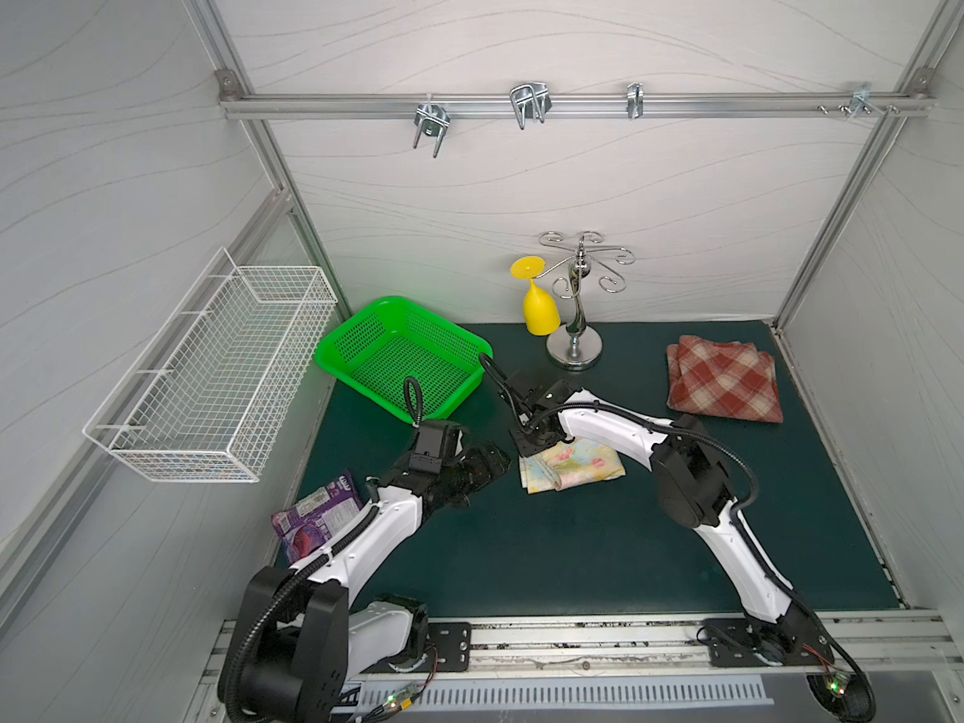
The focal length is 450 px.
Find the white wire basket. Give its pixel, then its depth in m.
(247, 340), 0.769 m
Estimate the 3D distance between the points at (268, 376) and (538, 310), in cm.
56.1
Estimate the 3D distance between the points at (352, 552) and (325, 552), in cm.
2.7
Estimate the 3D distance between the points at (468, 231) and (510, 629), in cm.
81.7
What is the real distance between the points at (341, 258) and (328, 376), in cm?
29.7
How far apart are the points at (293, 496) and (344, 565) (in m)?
0.620
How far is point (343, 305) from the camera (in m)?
1.195
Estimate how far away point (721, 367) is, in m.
1.112
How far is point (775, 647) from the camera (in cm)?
65.3
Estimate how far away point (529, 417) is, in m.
0.743
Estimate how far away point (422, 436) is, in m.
0.688
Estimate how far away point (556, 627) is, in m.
0.782
